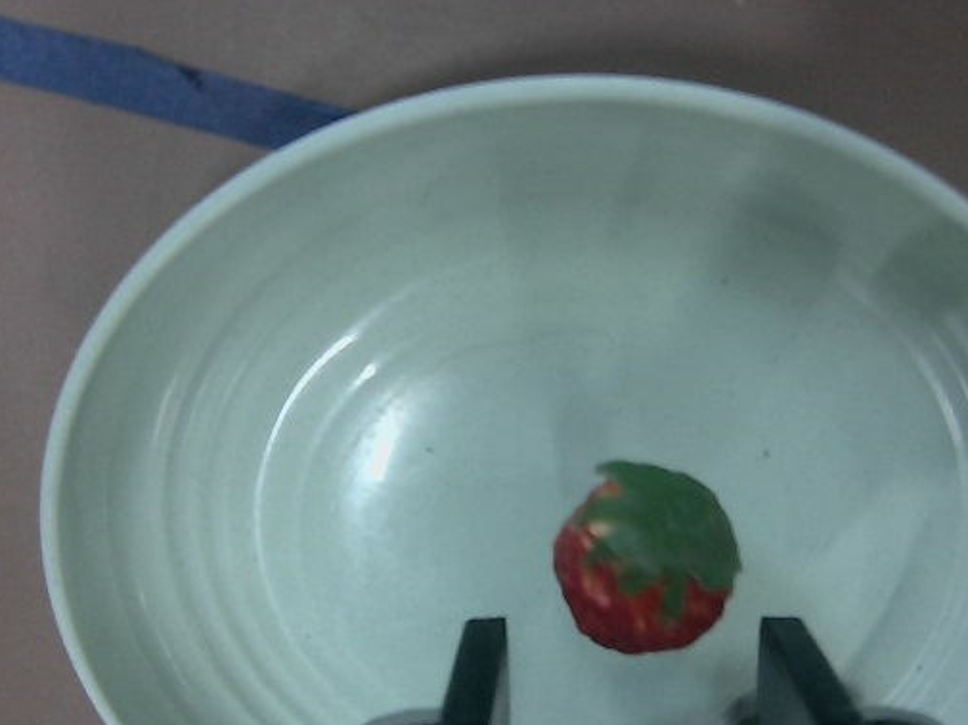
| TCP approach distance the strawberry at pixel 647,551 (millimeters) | 11 |
